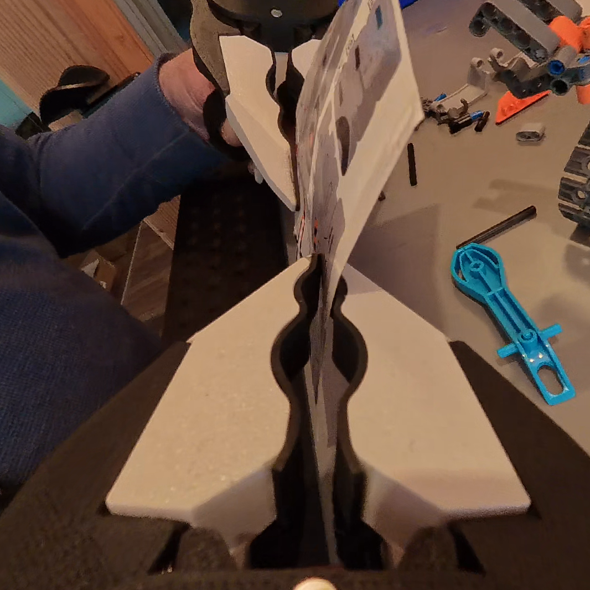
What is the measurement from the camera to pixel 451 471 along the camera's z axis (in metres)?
0.067

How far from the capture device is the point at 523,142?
0.279m

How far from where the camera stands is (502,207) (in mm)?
256

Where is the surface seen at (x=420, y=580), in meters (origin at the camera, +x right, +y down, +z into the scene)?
(0.015, 0.033, 0.050)

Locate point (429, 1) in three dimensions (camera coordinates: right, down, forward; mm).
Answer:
(149, -317, 477)

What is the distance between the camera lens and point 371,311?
0.340 feet

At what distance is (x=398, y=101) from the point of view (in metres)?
0.094

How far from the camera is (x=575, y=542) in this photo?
57 mm

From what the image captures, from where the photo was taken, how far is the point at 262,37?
0.817 ft

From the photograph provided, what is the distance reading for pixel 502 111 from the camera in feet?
0.989

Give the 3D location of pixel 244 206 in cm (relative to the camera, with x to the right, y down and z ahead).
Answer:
(-3.8, -7.2, 36.7)

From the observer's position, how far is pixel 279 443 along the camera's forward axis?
7.3cm
